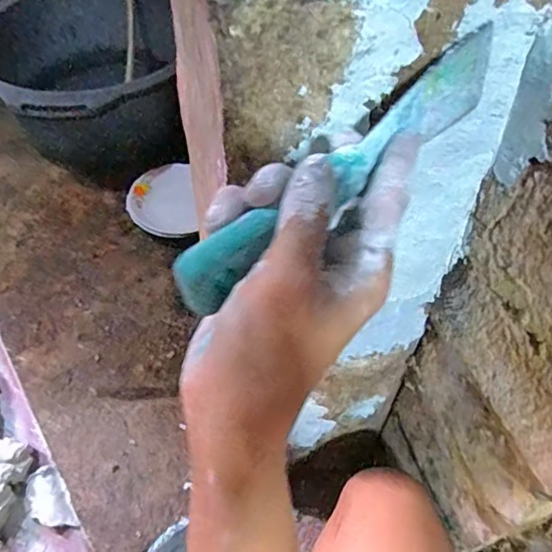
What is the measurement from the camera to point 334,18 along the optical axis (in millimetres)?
243

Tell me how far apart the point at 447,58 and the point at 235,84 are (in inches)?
3.99

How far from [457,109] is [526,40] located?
0.162ft

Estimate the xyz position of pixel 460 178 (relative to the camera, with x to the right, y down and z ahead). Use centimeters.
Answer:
(12.2, -6.4, 36.2)

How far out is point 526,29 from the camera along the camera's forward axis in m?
0.28

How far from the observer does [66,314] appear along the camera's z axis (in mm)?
1025

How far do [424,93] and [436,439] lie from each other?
1.319ft

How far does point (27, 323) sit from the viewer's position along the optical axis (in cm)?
99.7

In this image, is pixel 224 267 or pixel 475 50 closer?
pixel 224 267

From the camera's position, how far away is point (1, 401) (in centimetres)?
31.3

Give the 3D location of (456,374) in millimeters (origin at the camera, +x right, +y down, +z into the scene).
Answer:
(158, 87, 483)

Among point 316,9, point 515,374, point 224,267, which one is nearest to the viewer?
point 224,267

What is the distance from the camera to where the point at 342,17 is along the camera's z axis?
9.58 inches

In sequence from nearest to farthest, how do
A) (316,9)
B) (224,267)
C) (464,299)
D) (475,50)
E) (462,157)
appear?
(224,267), (316,9), (475,50), (462,157), (464,299)

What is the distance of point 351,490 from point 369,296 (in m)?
0.42

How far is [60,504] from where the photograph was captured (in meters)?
0.28

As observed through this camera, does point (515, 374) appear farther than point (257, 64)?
Yes

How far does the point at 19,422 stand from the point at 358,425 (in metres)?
0.46

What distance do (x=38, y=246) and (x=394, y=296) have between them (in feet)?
2.97

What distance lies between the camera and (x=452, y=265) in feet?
1.43

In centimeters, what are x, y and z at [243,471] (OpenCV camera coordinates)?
(-1.2, 7.2, 20.3)

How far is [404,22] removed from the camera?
0.843ft

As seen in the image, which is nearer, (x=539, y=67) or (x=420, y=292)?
(x=539, y=67)
